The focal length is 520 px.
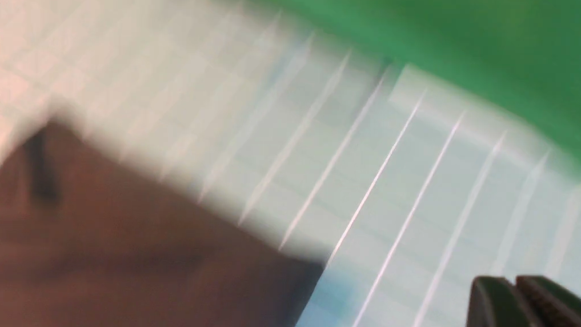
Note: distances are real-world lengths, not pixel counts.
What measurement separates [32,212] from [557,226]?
53.0 cm

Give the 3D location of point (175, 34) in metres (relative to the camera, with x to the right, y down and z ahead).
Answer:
(-0.143, -0.161, 0.665)

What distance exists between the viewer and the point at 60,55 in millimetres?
643

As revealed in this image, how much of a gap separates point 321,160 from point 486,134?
199 millimetres

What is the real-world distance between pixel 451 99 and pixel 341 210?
20.6 cm

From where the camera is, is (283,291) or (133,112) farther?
(133,112)

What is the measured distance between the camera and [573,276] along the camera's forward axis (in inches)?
19.66

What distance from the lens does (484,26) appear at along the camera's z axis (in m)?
0.543

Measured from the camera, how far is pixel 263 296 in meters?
0.481

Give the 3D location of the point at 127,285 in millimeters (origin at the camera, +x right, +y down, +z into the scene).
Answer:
(-148, 112, 483)

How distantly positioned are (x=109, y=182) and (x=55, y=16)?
10.57 inches

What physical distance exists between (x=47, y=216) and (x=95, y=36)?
251 millimetres

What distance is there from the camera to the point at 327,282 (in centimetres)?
49.2

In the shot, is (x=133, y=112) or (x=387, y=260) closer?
(x=387, y=260)

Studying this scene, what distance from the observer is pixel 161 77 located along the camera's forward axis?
2.058 feet

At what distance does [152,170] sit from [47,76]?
0.188 metres

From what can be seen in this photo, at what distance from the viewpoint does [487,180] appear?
55.8 cm

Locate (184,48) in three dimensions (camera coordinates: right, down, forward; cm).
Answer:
(-13.0, -14.1, 65.3)

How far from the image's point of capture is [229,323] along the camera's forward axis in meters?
0.466

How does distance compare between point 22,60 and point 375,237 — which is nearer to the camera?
point 375,237

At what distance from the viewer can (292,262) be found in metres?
0.501
